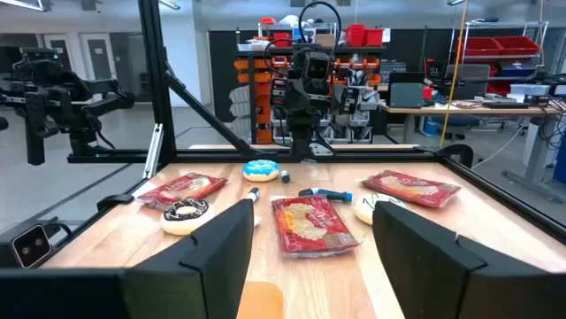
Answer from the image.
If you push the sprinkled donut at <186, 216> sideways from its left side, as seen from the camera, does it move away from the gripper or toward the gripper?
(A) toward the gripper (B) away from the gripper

A

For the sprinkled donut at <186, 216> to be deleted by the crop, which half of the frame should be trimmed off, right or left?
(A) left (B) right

A

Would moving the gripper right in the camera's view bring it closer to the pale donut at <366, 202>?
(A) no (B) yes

B

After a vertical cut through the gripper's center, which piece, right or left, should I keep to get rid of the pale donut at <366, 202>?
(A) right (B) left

B

